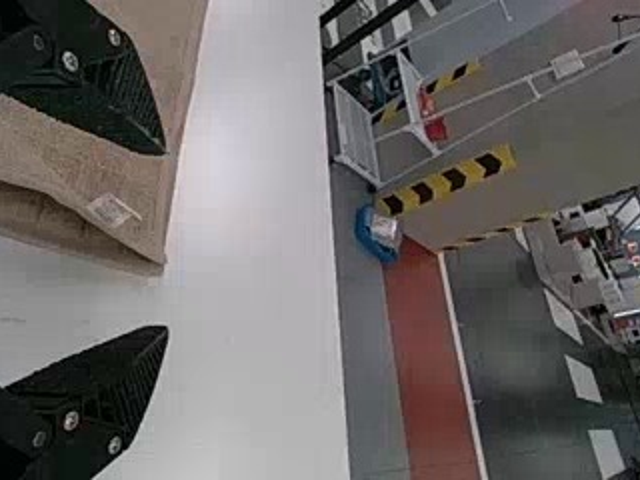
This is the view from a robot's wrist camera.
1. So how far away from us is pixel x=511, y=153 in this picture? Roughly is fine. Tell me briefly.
From the lens, pixel x=511, y=153 is about 2.13 m away.
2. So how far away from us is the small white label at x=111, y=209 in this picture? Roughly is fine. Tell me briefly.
From the lens, the small white label at x=111, y=209 is about 0.31 m away.
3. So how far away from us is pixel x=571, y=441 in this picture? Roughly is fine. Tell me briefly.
From the lens, pixel x=571, y=441 is about 4.55 m away.
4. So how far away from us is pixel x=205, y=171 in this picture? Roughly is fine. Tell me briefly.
From the lens, pixel x=205, y=171 is about 0.42 m away.
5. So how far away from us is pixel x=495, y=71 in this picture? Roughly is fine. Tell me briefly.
From the lens, pixel x=495, y=71 is about 2.33 m away.
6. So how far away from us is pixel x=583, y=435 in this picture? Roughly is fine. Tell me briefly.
From the lens, pixel x=583, y=435 is about 5.09 m away.
